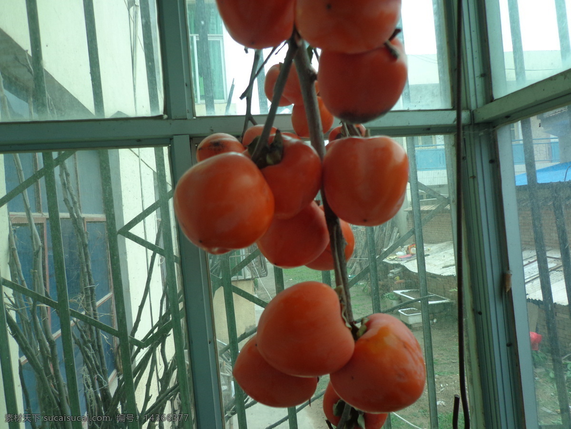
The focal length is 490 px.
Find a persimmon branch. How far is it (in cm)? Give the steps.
Pixel: (320, 149)
Opposite edges: (300, 40), (354, 332)
Apparent size = √((354 − 300)² + (332 − 40)²) = 297 px
True size ≈ 23.9 cm
Distance = focal length × true size ÷ apparent size = 490 × 23.9 ÷ 297 = 39.4 cm
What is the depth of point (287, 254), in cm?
40.8
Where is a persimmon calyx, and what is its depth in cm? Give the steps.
Pixel: (268, 151)
Opposite edges: (251, 160), (282, 143)
Apparent size = √((282 − 251)² + (160 − 143)²) = 35 px
True size ≈ 2.7 cm
Distance = focal length × true size ÷ apparent size = 490 × 2.7 ÷ 35 = 37.8 cm
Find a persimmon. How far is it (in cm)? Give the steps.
Pixel: (223, 203)
Opposite edges: (185, 235), (260, 172)
Apparent size = √((260 − 185)² + (235 − 172)²) = 98 px
True size ≈ 6.7 cm
Distance = focal length × true size ÷ apparent size = 490 × 6.7 ÷ 98 = 33.5 cm
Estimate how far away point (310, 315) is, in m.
0.360
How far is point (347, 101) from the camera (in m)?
0.377
